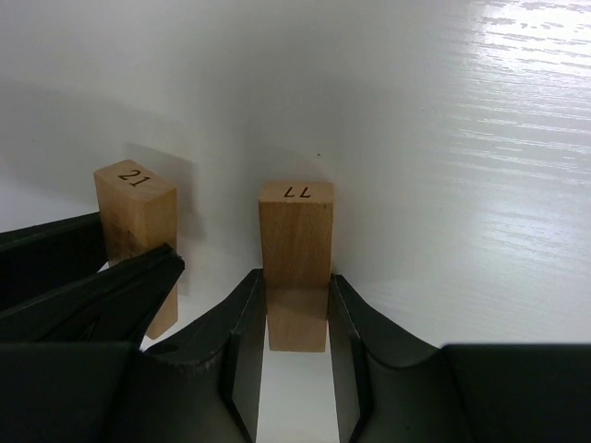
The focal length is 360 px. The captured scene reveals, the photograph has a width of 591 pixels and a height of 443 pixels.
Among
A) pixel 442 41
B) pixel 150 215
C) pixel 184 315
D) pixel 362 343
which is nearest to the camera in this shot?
pixel 362 343

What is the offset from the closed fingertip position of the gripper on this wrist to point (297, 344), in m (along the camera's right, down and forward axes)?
(0.001, 0.028, 0.003)

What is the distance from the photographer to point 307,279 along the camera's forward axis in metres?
0.132

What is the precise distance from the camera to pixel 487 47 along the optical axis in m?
0.096

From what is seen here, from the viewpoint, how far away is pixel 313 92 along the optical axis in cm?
11.4

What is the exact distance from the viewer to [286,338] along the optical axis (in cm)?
15.0

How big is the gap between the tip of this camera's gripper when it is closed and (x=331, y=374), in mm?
68

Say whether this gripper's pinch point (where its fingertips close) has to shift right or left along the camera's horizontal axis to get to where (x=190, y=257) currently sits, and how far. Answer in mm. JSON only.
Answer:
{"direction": "left", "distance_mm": 48}

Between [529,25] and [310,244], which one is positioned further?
[310,244]

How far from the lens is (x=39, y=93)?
0.458ft

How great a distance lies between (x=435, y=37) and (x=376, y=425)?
9.5 cm

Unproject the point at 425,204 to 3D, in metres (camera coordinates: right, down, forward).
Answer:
(0.042, -0.007, 0.124)

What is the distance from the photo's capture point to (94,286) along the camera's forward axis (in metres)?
0.106

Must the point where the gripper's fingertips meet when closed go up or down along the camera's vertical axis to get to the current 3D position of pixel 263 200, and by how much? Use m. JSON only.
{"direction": "up", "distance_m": 0.030}

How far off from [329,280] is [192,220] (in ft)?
0.211

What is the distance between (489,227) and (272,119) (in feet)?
0.269

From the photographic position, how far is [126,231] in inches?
4.92

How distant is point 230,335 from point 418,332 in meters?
0.103

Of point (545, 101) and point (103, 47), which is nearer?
point (545, 101)

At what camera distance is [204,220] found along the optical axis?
15.2cm

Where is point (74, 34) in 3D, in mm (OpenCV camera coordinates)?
(-78, -66, 123)

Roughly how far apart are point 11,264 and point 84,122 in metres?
0.060

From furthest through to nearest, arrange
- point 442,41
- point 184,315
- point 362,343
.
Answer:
point 184,315 > point 442,41 > point 362,343

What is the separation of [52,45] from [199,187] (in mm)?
70

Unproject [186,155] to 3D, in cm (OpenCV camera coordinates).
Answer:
(-4.4, -2.7, 13.8)

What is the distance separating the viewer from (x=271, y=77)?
11.4cm

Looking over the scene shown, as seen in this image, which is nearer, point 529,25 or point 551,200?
point 529,25
